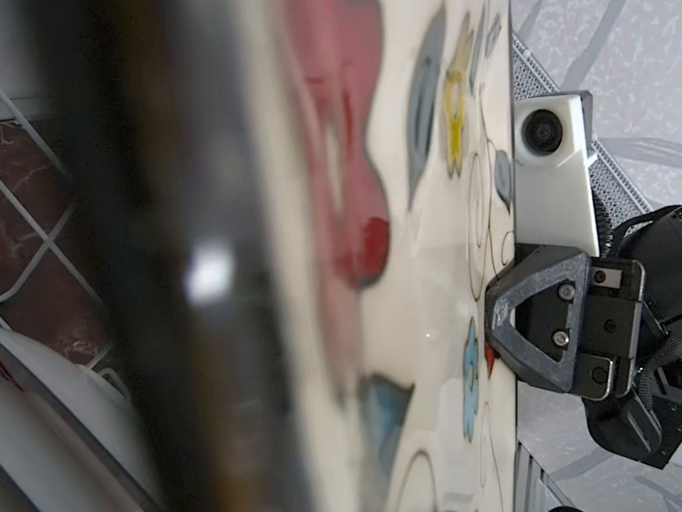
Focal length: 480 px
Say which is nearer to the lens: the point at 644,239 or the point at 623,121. The point at 644,239.
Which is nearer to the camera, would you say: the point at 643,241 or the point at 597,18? The point at 643,241.
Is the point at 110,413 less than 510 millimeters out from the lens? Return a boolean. True
